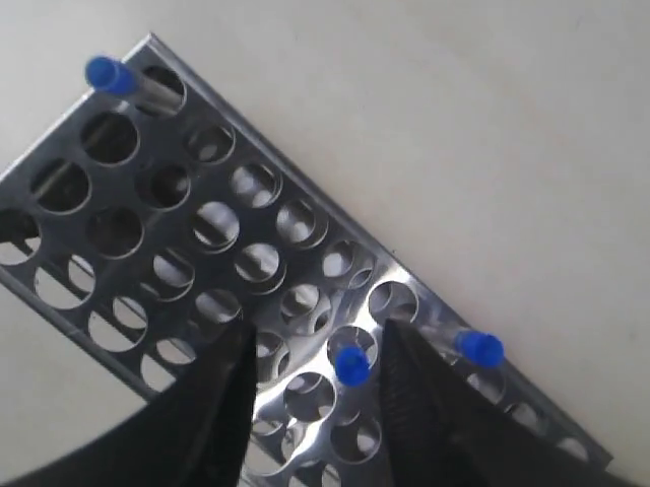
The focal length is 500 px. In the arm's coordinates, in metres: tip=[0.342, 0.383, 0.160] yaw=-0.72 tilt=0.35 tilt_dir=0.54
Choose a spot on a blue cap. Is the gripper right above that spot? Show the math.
Blue cap: pixel (350, 362)
Where the gripper would land: (294, 294)
Gap right in the picture ≈ 0.019 m
Gap up in the picture ≈ -0.020 m
Picture right, in the arm's axes = (cos(yaw), sin(yaw)) = (cos(-0.72), sin(-0.72)) = (0.752, -0.659)
Picture up, in the arm's axes = (-sin(yaw), cos(yaw)) = (0.659, 0.752)
Move = gap right × picture right + gap up × picture up = 0.019 × (0.752, -0.659) + (-0.020) × (0.659, 0.752) = (0.001, -0.028) m
Goal = tip + move = (0.342, 0.383) + (0.001, -0.028) = (0.343, 0.355) m
Length of the move = √(0.001² + (-0.028)²) = 0.028 m
Lined up (within 0.02 m)? 0.028 ≥ 0.02, so no
